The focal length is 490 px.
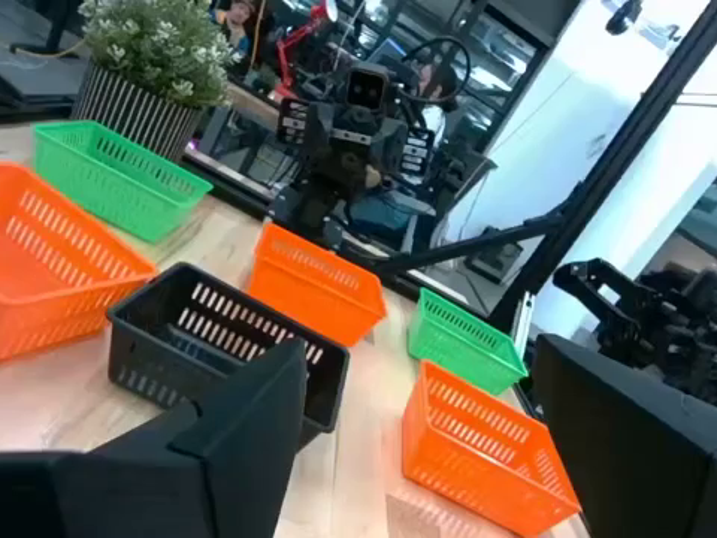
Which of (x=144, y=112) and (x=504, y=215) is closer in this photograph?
(x=144, y=112)

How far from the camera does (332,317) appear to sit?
52.0cm

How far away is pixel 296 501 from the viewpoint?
31.4 cm

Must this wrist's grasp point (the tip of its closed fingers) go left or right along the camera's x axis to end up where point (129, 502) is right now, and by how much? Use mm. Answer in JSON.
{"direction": "left", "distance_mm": 35}

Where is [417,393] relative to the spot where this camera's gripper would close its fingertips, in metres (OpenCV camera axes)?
(0.041, 0.096, 0.340)

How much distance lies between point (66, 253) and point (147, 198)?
0.130 meters

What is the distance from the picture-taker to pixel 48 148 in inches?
18.47

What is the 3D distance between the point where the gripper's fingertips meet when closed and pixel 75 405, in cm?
26.5

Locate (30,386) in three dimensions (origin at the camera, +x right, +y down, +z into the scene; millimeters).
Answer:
(-192, 69, 287)

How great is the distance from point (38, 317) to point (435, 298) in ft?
1.691

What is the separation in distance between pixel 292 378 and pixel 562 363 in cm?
5.1

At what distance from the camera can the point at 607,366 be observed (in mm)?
85

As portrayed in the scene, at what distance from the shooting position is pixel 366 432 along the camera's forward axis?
420 millimetres

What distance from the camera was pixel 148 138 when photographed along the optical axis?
1.954ft

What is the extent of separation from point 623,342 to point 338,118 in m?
0.659

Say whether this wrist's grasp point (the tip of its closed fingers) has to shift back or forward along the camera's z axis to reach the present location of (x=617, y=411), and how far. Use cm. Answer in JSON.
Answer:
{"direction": "back", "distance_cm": 3.5}

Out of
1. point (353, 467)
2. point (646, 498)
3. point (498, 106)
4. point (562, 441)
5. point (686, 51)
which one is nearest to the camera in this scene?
point (646, 498)

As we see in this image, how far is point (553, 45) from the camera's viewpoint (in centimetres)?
444.9

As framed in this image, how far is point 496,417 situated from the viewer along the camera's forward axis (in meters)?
0.478

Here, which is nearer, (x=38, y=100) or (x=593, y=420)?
(x=593, y=420)

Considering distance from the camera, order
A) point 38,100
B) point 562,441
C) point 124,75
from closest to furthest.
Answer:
point 562,441 → point 124,75 → point 38,100

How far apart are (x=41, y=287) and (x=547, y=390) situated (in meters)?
0.378

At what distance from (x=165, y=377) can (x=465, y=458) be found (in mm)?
231

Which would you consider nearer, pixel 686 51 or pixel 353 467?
pixel 353 467

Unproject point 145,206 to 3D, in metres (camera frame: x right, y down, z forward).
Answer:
(-0.214, -0.063, 0.495)

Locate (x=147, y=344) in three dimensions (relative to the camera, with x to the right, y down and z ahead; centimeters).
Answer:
(-12.8, 4.6, 29.7)

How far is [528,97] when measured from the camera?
177.37 inches
